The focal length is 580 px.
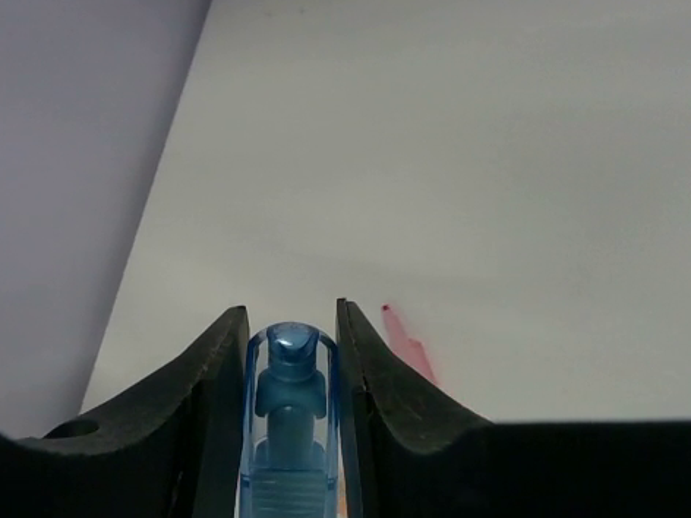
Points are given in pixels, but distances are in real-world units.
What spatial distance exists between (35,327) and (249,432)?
620mm

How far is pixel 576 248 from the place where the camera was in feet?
1.172

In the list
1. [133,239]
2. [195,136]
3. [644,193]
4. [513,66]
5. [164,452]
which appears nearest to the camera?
[164,452]

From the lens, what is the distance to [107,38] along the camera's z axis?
66.1 cm

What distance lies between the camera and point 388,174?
464mm

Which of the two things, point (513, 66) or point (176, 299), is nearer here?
point (513, 66)

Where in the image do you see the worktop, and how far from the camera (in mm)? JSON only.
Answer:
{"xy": [545, 107], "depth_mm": 394}

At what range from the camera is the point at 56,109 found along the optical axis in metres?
0.632

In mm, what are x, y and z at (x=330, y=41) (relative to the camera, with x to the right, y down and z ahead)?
(-15, -211, 557)

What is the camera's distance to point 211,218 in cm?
59.8

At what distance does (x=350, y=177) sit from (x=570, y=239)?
194 millimetres

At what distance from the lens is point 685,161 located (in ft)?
1.089

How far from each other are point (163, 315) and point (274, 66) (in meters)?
0.288

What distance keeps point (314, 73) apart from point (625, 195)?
321mm

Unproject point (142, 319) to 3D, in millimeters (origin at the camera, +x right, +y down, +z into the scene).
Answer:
(-224, 67, 628)

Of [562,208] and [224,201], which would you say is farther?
[224,201]

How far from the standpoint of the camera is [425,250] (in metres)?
0.424

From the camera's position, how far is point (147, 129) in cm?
72.0
